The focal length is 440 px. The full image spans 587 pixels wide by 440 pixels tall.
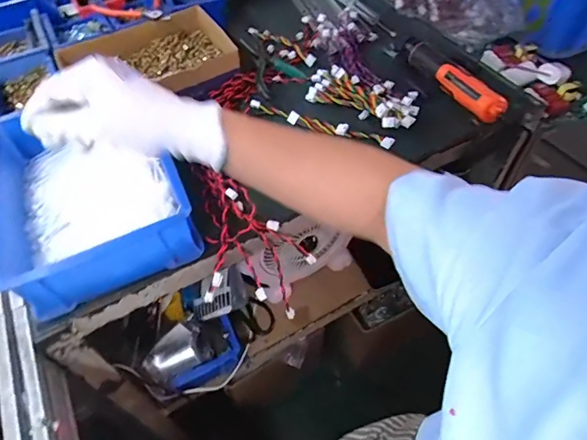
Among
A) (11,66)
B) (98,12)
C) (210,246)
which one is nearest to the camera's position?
(210,246)

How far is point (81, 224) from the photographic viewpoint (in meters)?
0.520

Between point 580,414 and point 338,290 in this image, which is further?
point 338,290

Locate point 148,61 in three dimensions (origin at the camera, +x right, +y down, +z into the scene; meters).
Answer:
(-0.255, -0.280, 0.760)

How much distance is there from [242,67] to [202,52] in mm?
98

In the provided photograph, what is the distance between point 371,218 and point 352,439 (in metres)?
0.325

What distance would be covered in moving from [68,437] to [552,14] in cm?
106.1

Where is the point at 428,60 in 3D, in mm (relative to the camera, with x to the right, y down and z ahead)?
(221, -262, 722)

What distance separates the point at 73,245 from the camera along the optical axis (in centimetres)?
51.0

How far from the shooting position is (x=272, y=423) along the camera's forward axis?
3.685ft

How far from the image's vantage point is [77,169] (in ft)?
1.777

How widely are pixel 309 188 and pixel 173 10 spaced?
1.875ft

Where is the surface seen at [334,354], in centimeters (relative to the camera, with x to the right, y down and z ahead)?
(10.8, 35.7, 116.1)

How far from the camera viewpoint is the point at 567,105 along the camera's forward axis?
775 mm

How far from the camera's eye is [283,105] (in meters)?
0.694

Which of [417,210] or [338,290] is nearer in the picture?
[417,210]

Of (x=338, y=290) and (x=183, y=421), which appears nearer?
(x=338, y=290)

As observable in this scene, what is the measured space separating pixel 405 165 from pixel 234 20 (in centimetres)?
63.7

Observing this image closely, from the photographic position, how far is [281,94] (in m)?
0.710

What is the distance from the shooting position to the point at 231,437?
1090 millimetres

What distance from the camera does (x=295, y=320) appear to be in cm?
87.6

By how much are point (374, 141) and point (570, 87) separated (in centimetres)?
40.2

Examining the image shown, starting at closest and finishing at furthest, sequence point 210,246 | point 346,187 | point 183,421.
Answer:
point 346,187 < point 210,246 < point 183,421
